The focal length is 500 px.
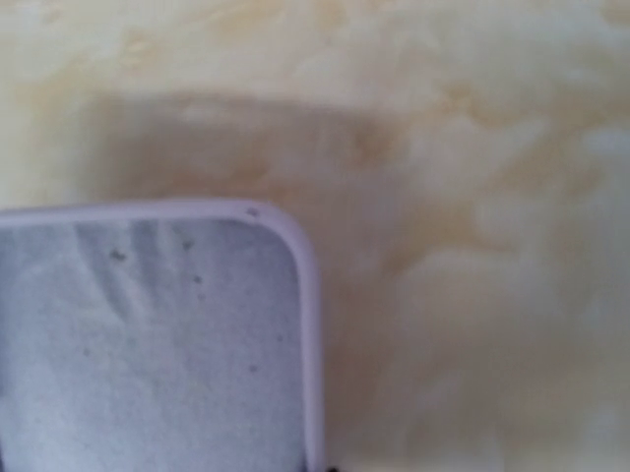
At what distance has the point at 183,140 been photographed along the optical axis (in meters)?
0.109

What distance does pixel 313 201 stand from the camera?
0.105m

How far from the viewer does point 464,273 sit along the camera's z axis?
10.0 cm

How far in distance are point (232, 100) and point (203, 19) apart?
0.067 feet

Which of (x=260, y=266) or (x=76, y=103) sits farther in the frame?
(x=76, y=103)

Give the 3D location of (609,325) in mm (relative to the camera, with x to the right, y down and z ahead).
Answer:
(63, 19, 95)

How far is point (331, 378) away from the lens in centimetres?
10.7

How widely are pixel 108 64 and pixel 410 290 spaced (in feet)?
0.285

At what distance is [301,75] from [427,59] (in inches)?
1.04

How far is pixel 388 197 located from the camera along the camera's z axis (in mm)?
102

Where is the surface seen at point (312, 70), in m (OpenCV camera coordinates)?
(0.000, -0.035, 0.102)

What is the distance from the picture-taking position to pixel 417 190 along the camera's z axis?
10.1cm

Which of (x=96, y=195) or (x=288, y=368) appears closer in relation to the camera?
(x=288, y=368)

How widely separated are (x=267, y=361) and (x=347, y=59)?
63 mm

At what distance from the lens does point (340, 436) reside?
10.7cm

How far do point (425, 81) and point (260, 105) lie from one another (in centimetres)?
3.5

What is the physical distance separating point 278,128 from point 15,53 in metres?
0.076

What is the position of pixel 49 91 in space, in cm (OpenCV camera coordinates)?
(-6.6, -3.6, 11.5)

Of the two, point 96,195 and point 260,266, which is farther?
point 96,195

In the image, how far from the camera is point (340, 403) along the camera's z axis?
0.353ft

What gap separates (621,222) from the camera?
9.3 cm
